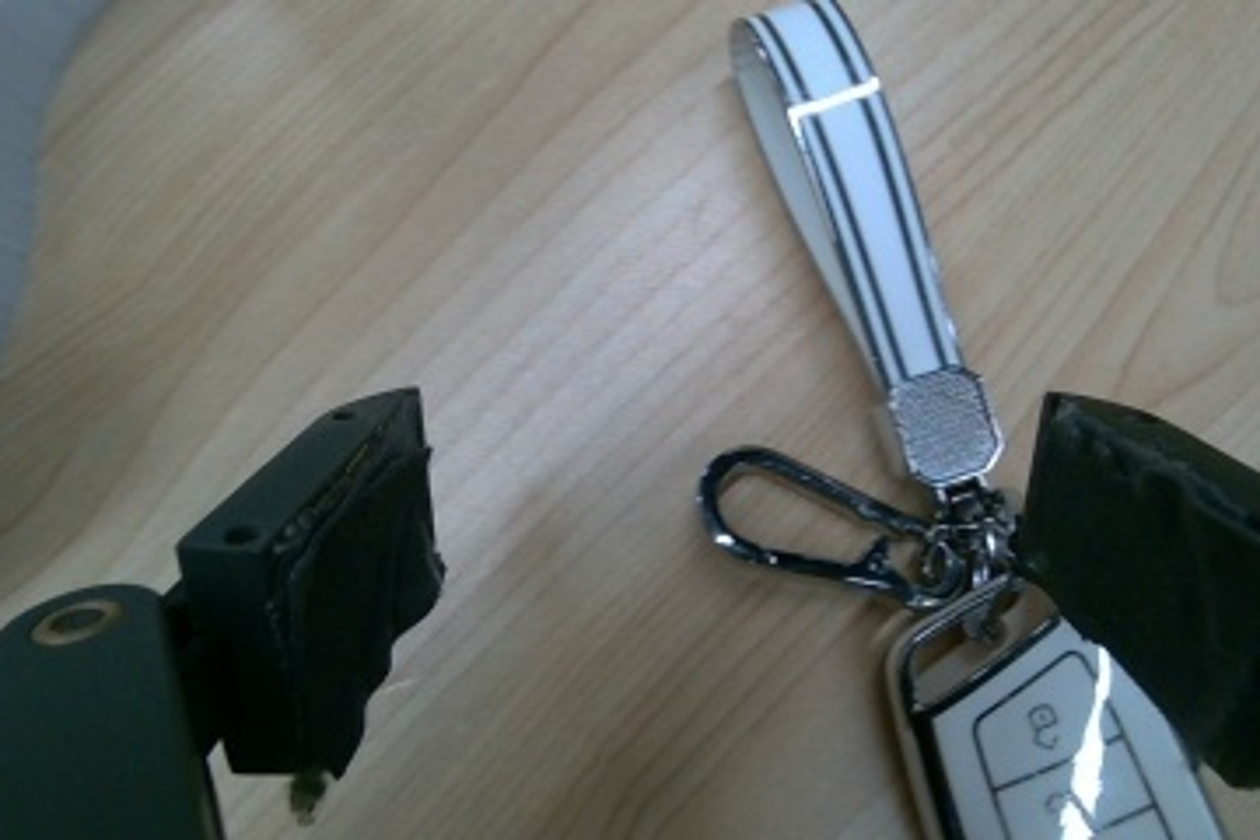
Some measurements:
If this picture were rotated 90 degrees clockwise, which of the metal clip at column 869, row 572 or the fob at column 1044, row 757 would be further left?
The fob
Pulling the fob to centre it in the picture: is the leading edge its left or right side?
Left
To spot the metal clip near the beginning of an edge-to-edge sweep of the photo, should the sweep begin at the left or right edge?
Right
